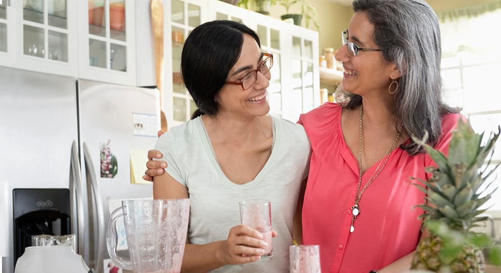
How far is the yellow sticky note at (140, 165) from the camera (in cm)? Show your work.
Edge pixels: (138, 149), (140, 184)
Actual size ~ 18.2 cm
Apparent size = sqrt((140 - 138)**2 + (184 - 149)**2) = 35 px
Focal length ~ 610 px
Depth = focal length * actual size / apparent size = 610 * 18.2 / 35 = 317.2 cm
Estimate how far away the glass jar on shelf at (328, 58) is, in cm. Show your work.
Edge pixels: (327, 47), (329, 68)
Actual size ~ 19.9 cm
Apparent size = sqrt((329 - 327)**2 + (68 - 47)**2) = 21 px
Depth = focal length * actual size / apparent size = 610 * 19.9 / 21 = 578.0 cm
